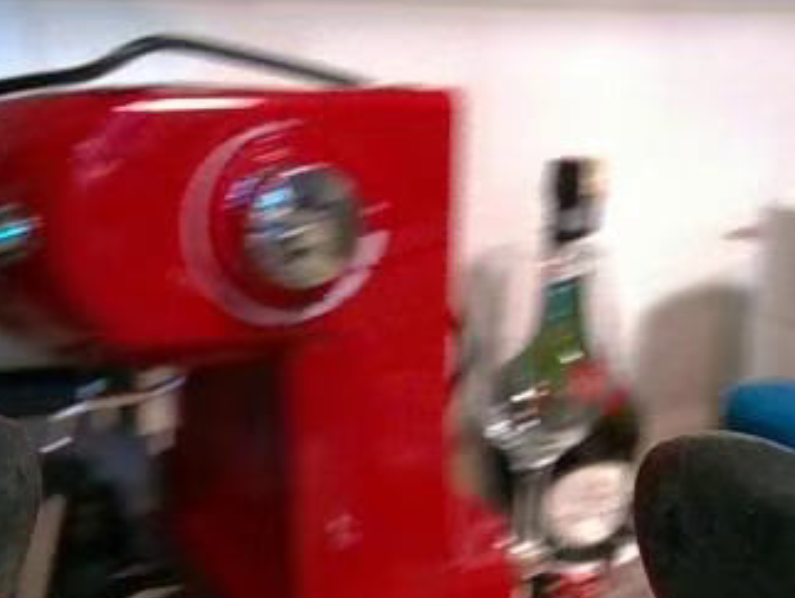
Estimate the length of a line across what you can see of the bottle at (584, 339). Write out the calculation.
Real size ≈ 23.7 cm
Endpoints: (580, 158), (591, 566)
Size in pixels = √((591 − 580)² + (566 − 158)²) = 408 px
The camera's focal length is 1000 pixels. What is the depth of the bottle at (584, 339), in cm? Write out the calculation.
Distance = focal length × real size / size in pixels = 1000 × 23.7 / 408 = 58.1 cm
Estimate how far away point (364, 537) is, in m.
0.422
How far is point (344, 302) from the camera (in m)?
0.389
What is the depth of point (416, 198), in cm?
39.0
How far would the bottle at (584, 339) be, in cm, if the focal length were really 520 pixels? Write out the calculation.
Distance = focal length × real size / size in pixels = 520 × 23.7 / 408 = 30.2 cm
